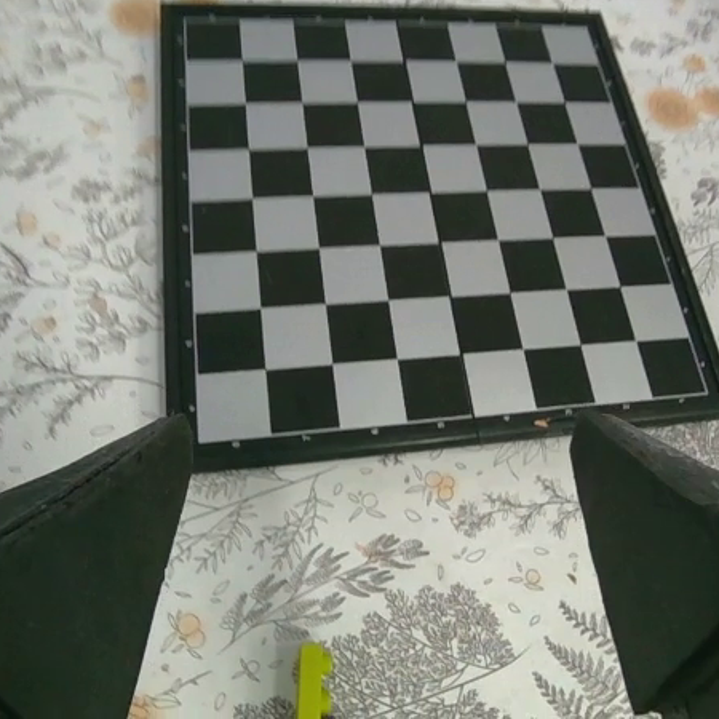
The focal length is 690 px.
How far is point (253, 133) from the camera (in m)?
0.420
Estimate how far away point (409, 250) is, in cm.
40.2
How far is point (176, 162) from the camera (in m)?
0.403
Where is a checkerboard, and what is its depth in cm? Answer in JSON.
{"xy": [433, 291], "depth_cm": 39.4}
